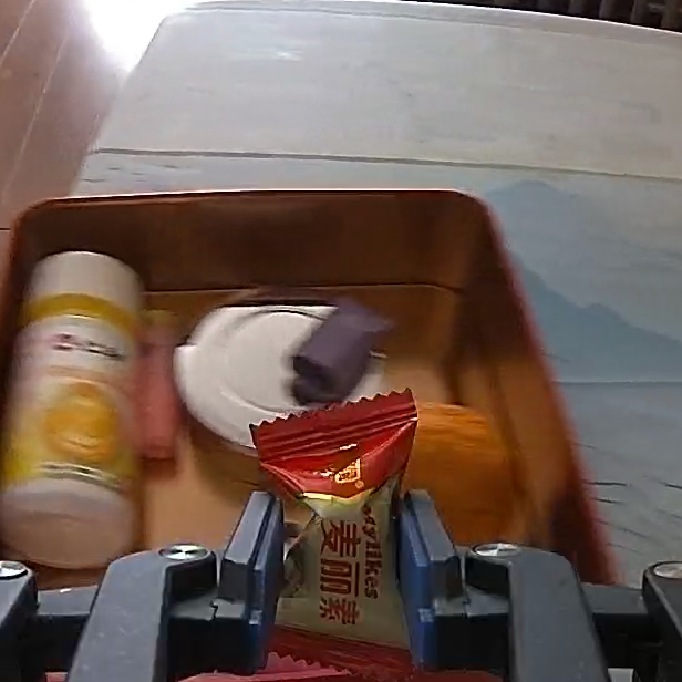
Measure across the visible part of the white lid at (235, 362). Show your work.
Physical size ≈ 4.1 cm
Edges: (183, 347), (290, 379)
Apparent size = sqrt((290 - 183)^2 + (379 - 347)^2) = 112 px
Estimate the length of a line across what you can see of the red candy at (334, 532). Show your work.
Physical size ≈ 5.1 cm
Edges: (334, 406), (334, 665)
Apparent size = 665 - 406 = 259 px
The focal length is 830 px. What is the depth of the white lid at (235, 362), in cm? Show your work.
Depth = focal length * physical size / apparent size = 830 * 4.1 / 112 = 30.4 cm
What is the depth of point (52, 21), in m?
1.950
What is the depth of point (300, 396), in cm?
28.5
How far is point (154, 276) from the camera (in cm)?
33.6
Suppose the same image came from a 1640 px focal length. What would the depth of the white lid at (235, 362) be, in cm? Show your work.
Depth = focal length * physical size / apparent size = 1640 * 4.1 / 112 = 60.0 cm
